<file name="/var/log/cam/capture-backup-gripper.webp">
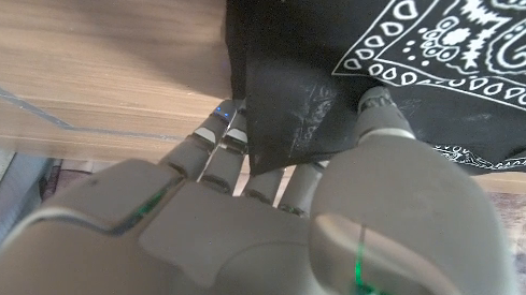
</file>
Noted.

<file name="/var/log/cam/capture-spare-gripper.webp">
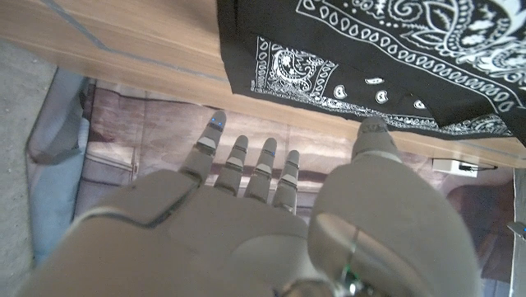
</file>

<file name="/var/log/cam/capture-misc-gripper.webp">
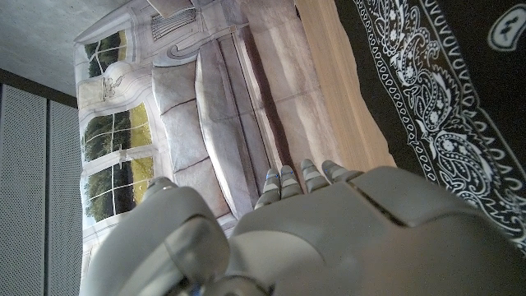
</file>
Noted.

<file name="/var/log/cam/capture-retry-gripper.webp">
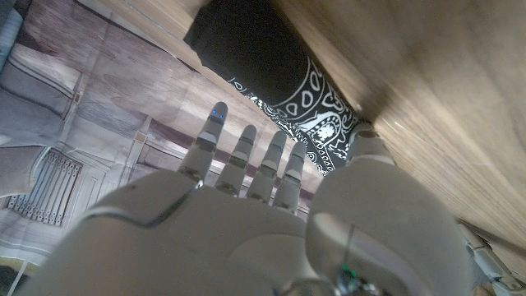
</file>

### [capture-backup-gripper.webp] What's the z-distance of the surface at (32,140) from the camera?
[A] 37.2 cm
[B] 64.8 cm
A

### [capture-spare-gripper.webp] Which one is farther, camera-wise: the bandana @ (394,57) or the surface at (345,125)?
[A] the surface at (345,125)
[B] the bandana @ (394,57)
A

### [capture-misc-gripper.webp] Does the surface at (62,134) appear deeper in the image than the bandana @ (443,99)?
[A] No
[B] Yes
B

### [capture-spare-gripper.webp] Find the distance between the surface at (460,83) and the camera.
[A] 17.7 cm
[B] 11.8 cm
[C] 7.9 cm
A

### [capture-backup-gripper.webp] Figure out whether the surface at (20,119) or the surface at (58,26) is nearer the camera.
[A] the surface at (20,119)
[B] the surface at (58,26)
B

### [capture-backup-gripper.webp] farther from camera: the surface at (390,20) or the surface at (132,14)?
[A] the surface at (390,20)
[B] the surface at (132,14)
B

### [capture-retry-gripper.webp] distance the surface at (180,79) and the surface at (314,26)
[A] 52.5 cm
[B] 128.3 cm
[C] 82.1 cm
A

